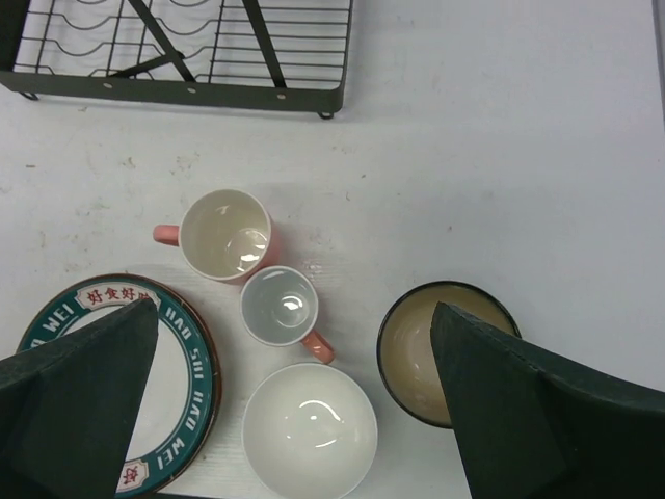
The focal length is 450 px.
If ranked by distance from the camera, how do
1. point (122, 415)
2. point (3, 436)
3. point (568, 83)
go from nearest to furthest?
point (3, 436) → point (122, 415) → point (568, 83)

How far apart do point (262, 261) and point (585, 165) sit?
35.3cm

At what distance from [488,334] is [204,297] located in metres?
0.410

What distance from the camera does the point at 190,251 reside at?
15.39 inches

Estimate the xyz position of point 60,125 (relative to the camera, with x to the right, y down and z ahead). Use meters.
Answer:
(-0.330, -0.151, 0.522)

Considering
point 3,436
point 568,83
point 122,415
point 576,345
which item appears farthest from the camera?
point 568,83

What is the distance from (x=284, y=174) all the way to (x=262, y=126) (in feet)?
0.209

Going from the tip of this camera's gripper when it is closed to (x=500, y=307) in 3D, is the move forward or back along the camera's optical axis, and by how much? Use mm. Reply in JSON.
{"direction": "forward", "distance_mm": 249}

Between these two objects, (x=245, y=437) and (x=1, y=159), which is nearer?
(x=245, y=437)

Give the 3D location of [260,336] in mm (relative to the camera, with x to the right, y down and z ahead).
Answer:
(-63, 75, 385)

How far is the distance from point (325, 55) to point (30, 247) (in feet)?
1.339

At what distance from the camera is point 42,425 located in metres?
0.078

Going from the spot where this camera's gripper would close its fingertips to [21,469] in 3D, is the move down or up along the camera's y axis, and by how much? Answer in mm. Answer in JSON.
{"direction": "down", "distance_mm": 19}

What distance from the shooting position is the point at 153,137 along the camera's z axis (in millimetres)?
513

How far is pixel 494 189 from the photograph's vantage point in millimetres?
486

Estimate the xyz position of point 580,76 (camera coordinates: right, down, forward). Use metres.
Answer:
(0.268, -0.188, 0.505)

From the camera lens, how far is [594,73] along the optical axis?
1.657 feet

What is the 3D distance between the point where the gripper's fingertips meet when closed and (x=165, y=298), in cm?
30.9

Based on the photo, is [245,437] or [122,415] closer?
[122,415]

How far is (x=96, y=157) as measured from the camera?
0.512 meters

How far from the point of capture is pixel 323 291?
1.555ft

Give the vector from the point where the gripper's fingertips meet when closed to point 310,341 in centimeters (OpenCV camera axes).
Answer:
(-0.7, 6.3, 24.9)

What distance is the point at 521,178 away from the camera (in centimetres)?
48.8

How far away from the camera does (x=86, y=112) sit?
1.716 ft

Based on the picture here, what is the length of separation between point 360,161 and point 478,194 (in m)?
0.130

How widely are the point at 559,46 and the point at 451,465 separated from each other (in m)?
0.459
